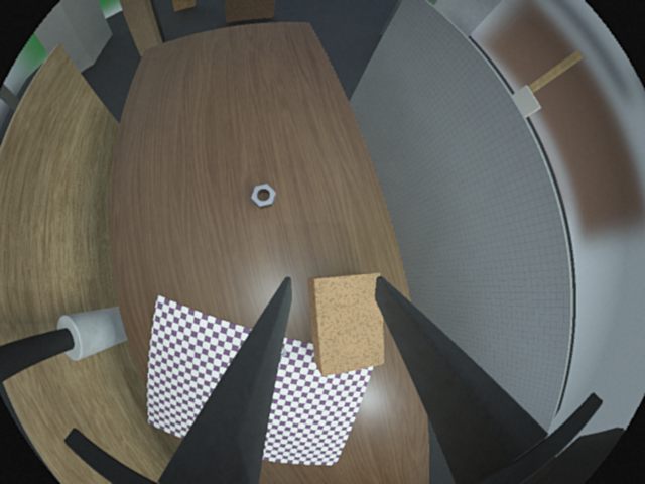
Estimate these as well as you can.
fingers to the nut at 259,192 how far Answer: 24.1cm
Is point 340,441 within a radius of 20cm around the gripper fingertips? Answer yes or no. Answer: no
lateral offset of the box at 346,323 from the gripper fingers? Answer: right by 2.6cm
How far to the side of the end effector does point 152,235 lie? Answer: left by 27.5cm
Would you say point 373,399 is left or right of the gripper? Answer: right
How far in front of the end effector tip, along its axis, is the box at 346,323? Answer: 12.1cm
